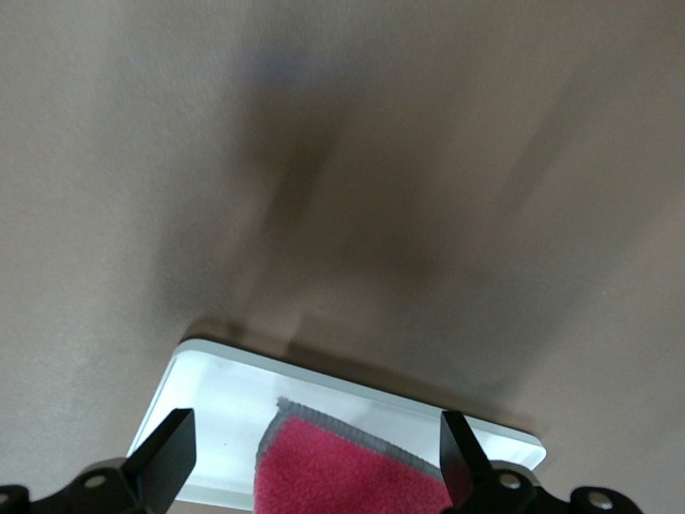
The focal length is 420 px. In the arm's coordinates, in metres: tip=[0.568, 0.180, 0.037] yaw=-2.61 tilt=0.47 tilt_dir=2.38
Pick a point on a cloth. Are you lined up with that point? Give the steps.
Cloth: at (343, 472)
Going straight down, the gripper lands at: (310, 339)
Offset right in the image ≈ 0.006 m
Offset up in the image ≈ -0.011 m
Image right, in the arm's axes = (cos(yaw), sin(yaw)) = (cos(-2.61), sin(-2.61)) = (-0.862, -0.507)
Image up, in the arm's axes = (-sin(yaw), cos(yaw)) = (0.507, -0.862)
Move = offset right · image right + offset up · image up = 0.006 · (-0.862, -0.507) + (-0.011) · (0.507, -0.862) = (-0.011, 0.006) m
Goal = tip + move = (0.568, 0.180) + (-0.011, 0.006) = (0.557, 0.186) m
Length of the move = √((-0.011)² + 0.006²) = 0.013 m
Lined up (within 0.02 m)? 0.013 < 0.02, so yes
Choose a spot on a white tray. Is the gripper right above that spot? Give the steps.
White tray: at (214, 402)
Going straight down, the gripper lands at: (310, 339)
Offset right in the image ≈ -0.052 m
Offset up in the image ≈ -0.029 m
Image right, in the arm's axes = (cos(yaw), sin(yaw)) = (cos(-2.61), sin(-2.61)) = (-0.862, -0.507)
Image up, in the arm's axes = (-sin(yaw), cos(yaw)) = (0.507, -0.862)
Move = offset right · image right + offset up · image up = -0.052 · (-0.862, -0.507) + (-0.029) · (0.507, -0.862) = (0.030, 0.051) m
Goal = tip + move = (0.568, 0.180) + (0.030, 0.051) = (0.598, 0.231) m
Length of the move = √(0.030² + 0.051²) = 0.059 m
Lined up (within 0.02 m)? 0.059 ≥ 0.02, so no
